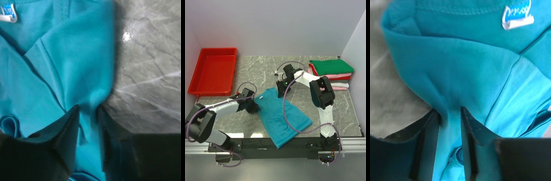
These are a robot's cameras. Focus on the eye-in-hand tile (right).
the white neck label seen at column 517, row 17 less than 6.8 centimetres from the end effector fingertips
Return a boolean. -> False
